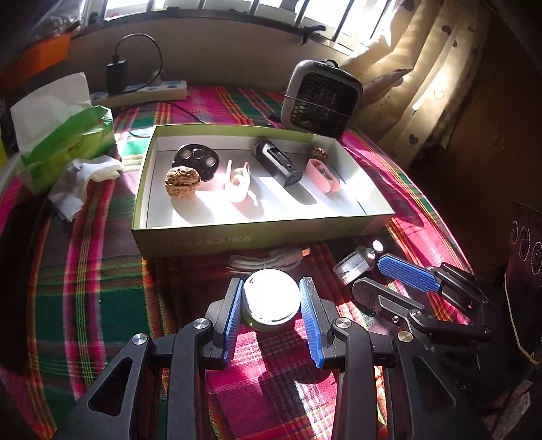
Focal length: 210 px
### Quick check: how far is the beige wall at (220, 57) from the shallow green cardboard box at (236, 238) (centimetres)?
53.7 cm.

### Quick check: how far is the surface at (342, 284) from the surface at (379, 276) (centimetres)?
5.1 cm.

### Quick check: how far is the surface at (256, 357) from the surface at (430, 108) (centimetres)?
100.1 cm.

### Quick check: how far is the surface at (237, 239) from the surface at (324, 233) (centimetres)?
7.7 cm.

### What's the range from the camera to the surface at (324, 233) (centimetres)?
17.6 cm.

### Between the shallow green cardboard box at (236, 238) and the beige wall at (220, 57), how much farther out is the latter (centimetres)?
25.4 cm.

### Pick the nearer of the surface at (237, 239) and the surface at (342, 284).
The surface at (237, 239).

